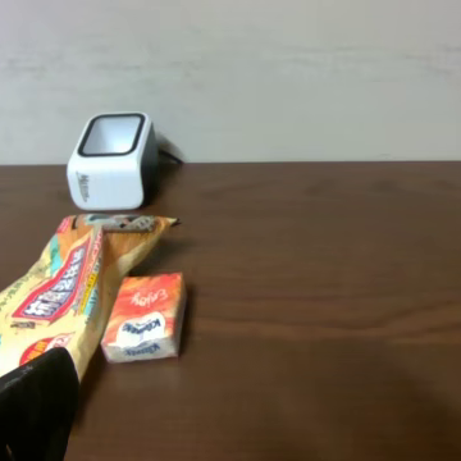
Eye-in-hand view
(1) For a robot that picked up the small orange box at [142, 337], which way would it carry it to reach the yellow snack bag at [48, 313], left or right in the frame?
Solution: left
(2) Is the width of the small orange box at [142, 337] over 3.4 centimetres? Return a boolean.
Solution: true
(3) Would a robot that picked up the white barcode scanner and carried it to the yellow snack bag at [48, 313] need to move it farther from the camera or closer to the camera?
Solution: closer
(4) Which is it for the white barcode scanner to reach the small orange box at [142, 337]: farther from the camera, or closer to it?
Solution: closer
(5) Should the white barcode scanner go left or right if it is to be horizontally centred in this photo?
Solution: right
